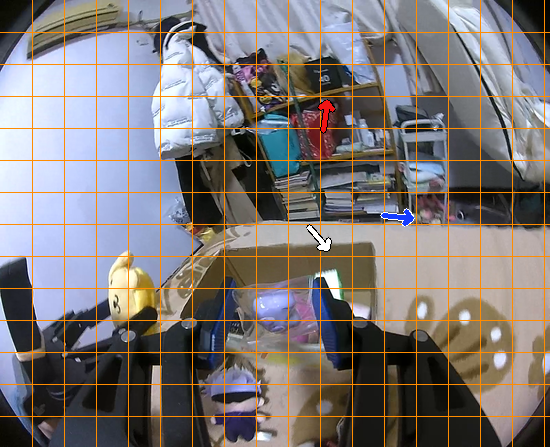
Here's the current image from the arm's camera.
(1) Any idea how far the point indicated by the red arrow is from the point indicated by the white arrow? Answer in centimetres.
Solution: Around 86.0 cm.
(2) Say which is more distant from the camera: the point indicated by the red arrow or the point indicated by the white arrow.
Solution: The point indicated by the red arrow.
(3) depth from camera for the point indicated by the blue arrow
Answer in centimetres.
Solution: Around 88.5 cm.
